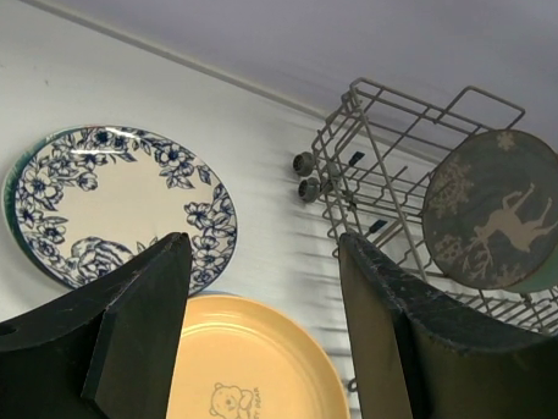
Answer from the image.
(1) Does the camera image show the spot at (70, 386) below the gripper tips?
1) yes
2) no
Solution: 1
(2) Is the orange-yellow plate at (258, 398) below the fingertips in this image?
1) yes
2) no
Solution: 1
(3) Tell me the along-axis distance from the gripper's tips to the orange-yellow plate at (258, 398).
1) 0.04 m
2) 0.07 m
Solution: 1
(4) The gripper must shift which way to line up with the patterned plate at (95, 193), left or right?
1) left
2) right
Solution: 1
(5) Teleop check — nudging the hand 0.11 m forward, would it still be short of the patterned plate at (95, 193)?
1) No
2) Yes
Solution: 2
